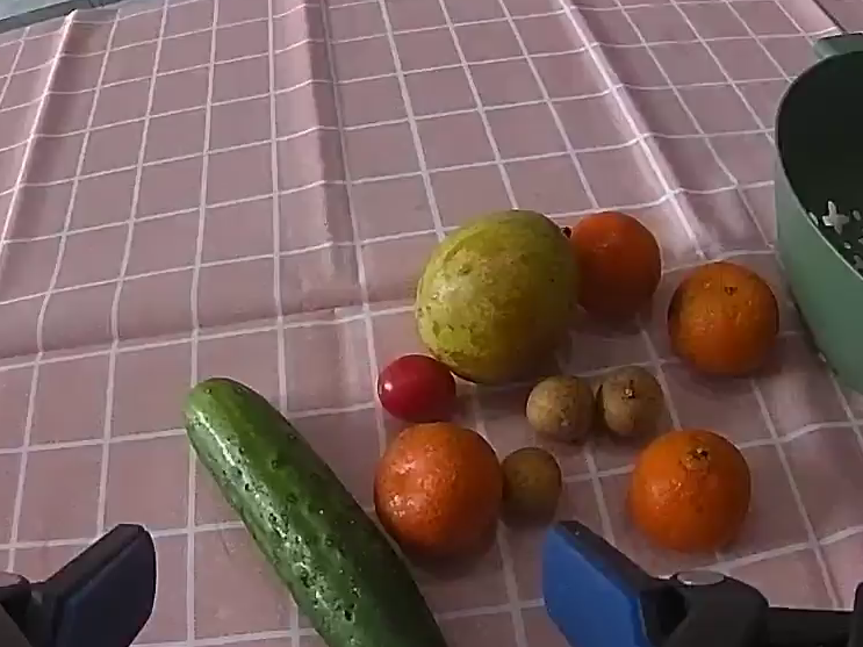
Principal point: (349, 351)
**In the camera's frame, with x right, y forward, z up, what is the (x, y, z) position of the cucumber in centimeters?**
[-0.2, 26.5, -7.3]

